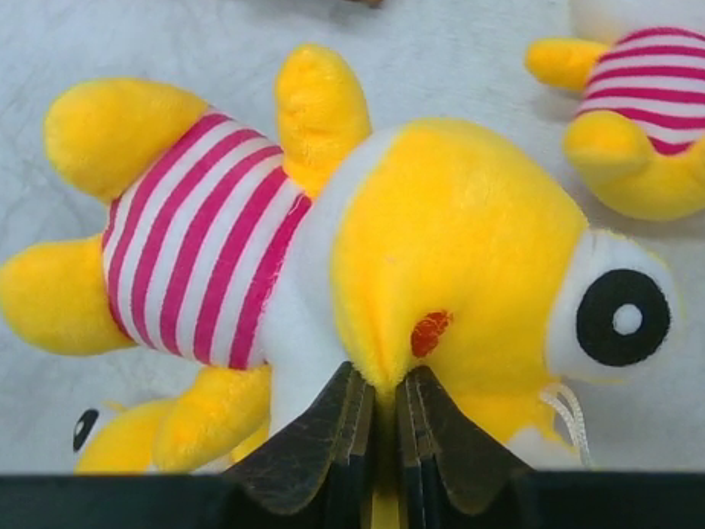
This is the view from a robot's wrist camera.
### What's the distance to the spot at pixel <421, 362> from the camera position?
13.9 cm.

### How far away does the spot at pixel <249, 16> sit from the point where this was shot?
43.7 cm.

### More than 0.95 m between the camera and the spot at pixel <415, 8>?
No.

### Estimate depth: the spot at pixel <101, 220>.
42.6 cm.

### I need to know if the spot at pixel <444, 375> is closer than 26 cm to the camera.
Yes.

